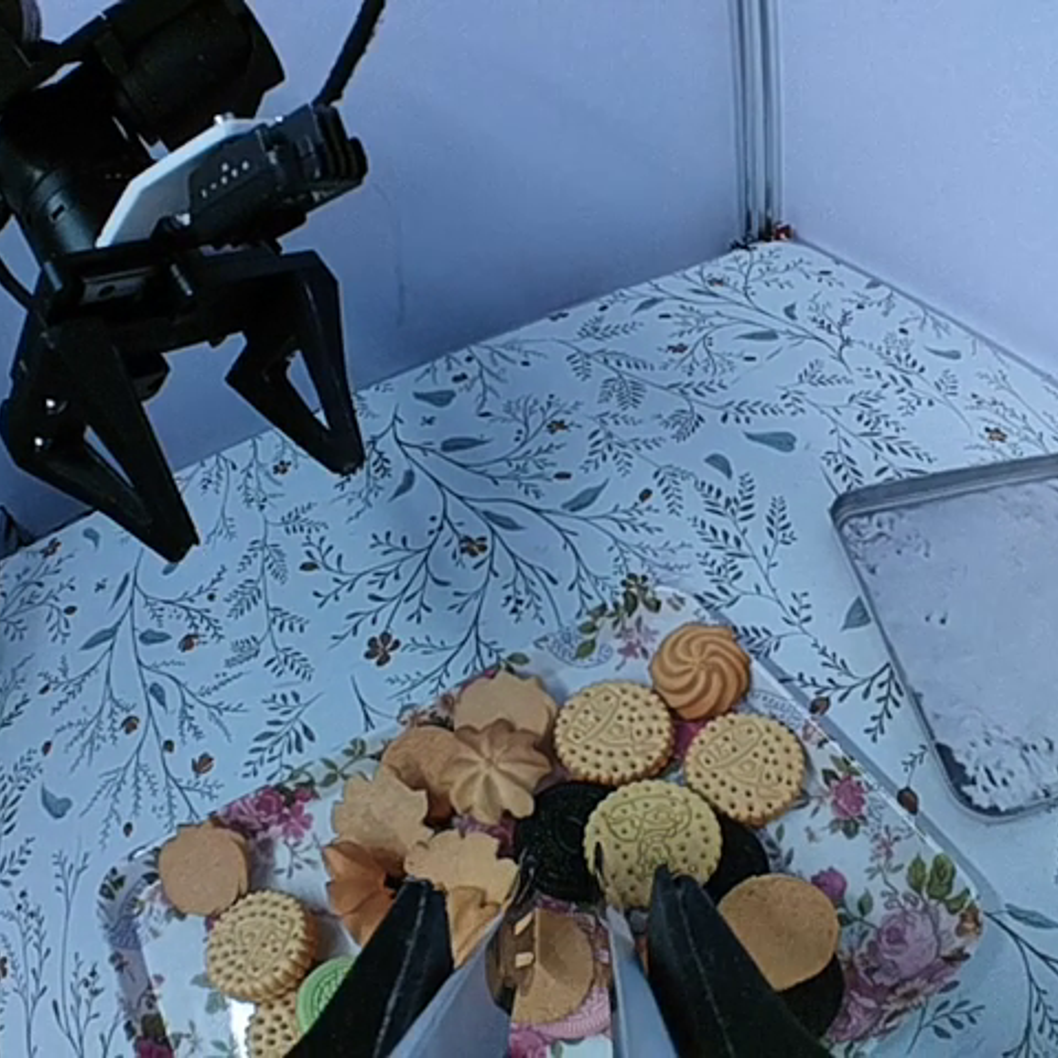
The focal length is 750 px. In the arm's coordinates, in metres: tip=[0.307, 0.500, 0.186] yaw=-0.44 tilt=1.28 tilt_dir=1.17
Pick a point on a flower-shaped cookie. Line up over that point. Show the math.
Flower-shaped cookie: at (497, 770)
Where the gripper would land: (625, 1056)
Offset right in the image ≈ -0.038 m
Offset up in the image ≈ 0.104 m
Image right, in the arm's axes = (cos(yaw), sin(yaw)) = (cos(-0.44), sin(-0.44)) = (0.905, -0.426)
Image up, in the arm's axes = (-sin(yaw), cos(yaw)) = (0.426, 0.905)
Move = offset right · image right + offset up · image up = -0.038 · (0.905, -0.426) + 0.104 · (0.426, 0.905) = (0.010, 0.110) m
New position = tip + move = (0.307, 0.500) + (0.010, 0.110) = (0.317, 0.610) m
Distance to move = √(0.010² + 0.110²) = 0.110 m
Lined up before the move (within 0.02 m)? 0.110 ≥ 0.02, so no
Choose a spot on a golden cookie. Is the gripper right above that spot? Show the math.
Golden cookie: at (746, 761)
Where the gripper would land: (625, 1056)
Offset right in the image ≈ 0.055 m
Offset up in the image ≈ 0.104 m
Image right, in the arm's axes = (cos(yaw), sin(yaw)) = (cos(-0.44), sin(-0.44)) = (0.905, -0.426)
Image up, in the arm's axes = (-sin(yaw), cos(yaw)) = (0.426, 0.905)
Move = offset right · image right + offset up · image up = 0.055 · (0.905, -0.426) + 0.104 · (0.426, 0.905) = (0.094, 0.071) m
New position = tip + move = (0.307, 0.500) + (0.094, 0.071) = (0.401, 0.571) m
Distance to move = √(0.094² + 0.071²) = 0.118 m
Lined up (within 0.02 m)? 0.118 ≥ 0.02, so no
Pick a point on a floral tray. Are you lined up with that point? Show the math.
Floral tray: at (907, 904)
Where the gripper would land: (625, 1056)
Offset right in the image ≈ 0.106 m
Offset up in the image ≈ 0.040 m
Image right, in the arm's axes = (cos(yaw), sin(yaw)) = (cos(-0.44), sin(-0.44)) = (0.905, -0.426)
Image up, in the arm's axes = (-sin(yaw), cos(yaw)) = (0.426, 0.905)
Move = offset right · image right + offset up · image up = 0.106 · (0.905, -0.426) + 0.040 · (0.426, 0.905) = (0.113, -0.009) m
New position = tip + move = (0.307, 0.500) + (0.113, -0.009) = (0.420, 0.491) m
Distance to move = √(0.113² + (-0.009)²) = 0.113 m
Lined up (within 0.02 m)? 0.113 ≥ 0.02, so no
